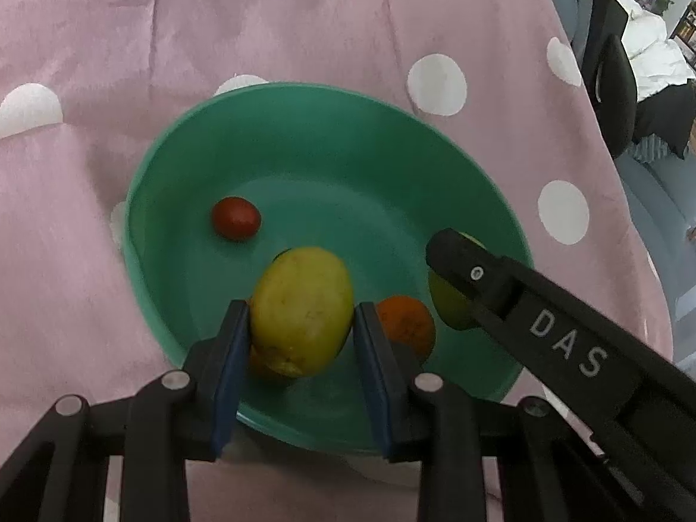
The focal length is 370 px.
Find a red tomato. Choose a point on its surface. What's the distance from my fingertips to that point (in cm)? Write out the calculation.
Where the fingertips would meet: pixel (305, 315), depth ≈ 13.1 cm
Red tomato: pixel (236, 217), depth ≈ 21.3 cm
Ahead = object depth - fingertip depth = 21.3 - 13.1 = 8.2 cm
Right of the fingertips ≈ -4.1 cm
Down from the fingertips ≈ -3.7 cm
Total distance = √(ahead² + right² + down²) = √(8.2² + (-4.1)² + (-3.7)²) = 9.9 cm
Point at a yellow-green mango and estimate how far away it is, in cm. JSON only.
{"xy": [303, 308], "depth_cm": 10.7}
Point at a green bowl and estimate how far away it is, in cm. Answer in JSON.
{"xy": [342, 130], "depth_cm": 23.7}
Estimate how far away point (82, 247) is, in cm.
17.3
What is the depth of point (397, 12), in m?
0.336
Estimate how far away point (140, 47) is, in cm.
26.3
